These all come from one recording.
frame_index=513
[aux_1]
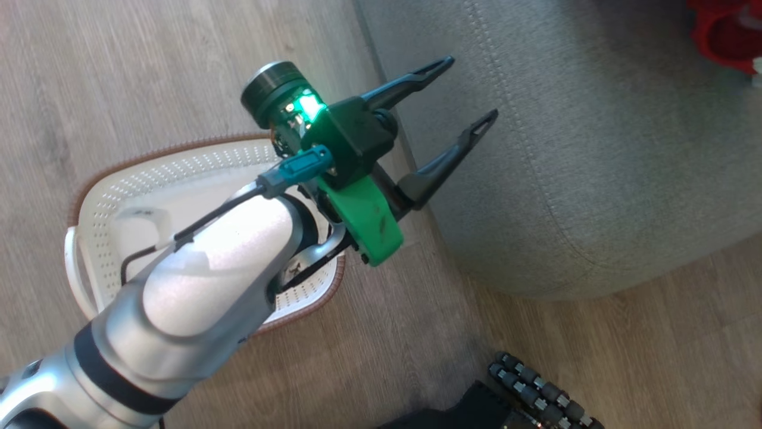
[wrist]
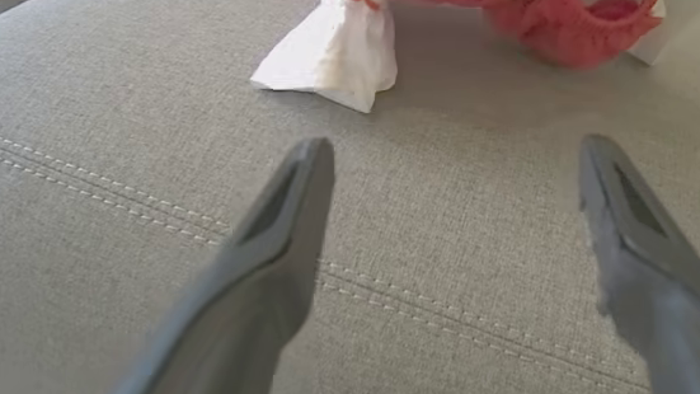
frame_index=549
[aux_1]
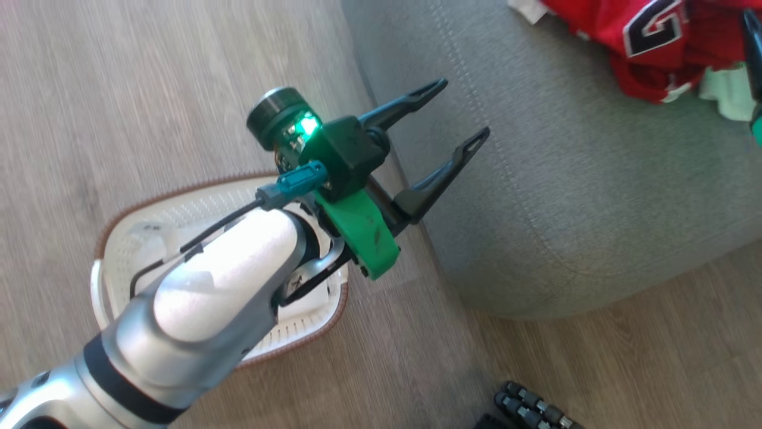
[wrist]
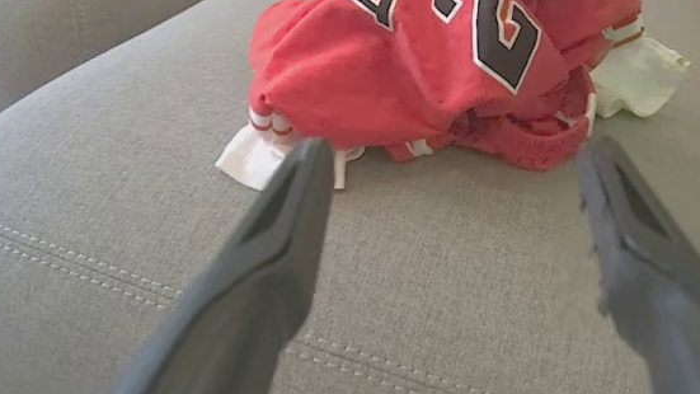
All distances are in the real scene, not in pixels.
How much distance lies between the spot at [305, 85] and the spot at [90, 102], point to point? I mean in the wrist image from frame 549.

171 mm.

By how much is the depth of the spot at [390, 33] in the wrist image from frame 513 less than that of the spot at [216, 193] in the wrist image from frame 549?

53 mm.

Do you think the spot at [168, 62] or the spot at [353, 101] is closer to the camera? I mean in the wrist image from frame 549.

The spot at [353, 101].

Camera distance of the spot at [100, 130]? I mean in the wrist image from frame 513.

319 mm.

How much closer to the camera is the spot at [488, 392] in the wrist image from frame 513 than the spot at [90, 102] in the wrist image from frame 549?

161 mm.

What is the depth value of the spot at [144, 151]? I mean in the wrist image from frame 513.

311 mm.

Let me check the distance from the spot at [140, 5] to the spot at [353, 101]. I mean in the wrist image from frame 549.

437 mm.

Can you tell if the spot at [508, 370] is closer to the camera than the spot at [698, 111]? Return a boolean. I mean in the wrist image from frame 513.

True

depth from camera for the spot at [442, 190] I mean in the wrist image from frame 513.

287 mm.

